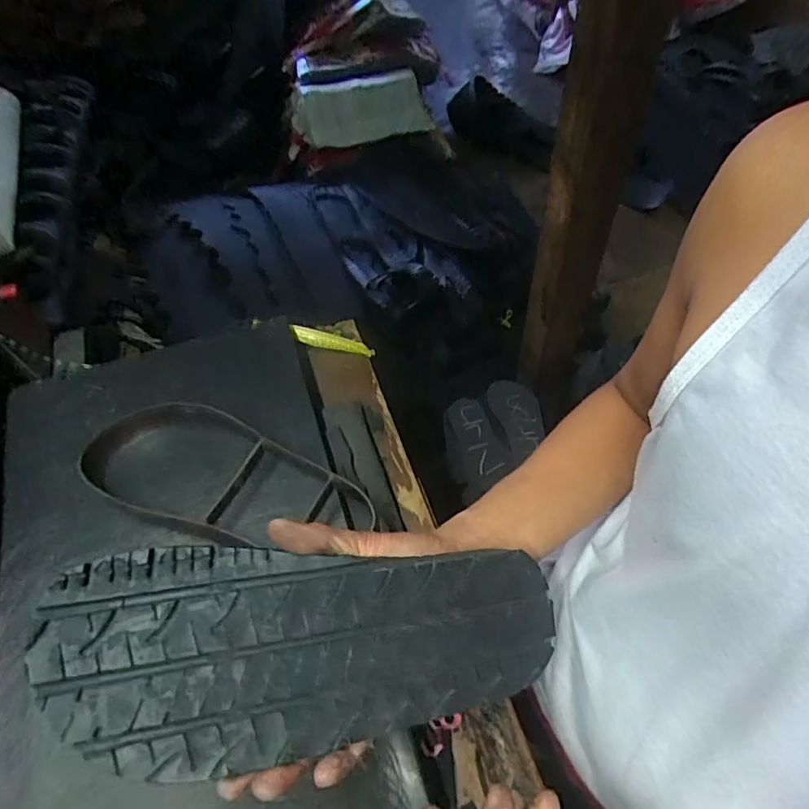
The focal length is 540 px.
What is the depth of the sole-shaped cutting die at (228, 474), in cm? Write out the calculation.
Edges: (93, 439), (379, 523)
Physical span ≈ 28.5 cm
Span in pixels = √((379 − 93)² + (523 − 439)²) = 298 px
Distance = focal length × physical span / span in pixels = 540 × 28.5 / 298 = 51.6 cm
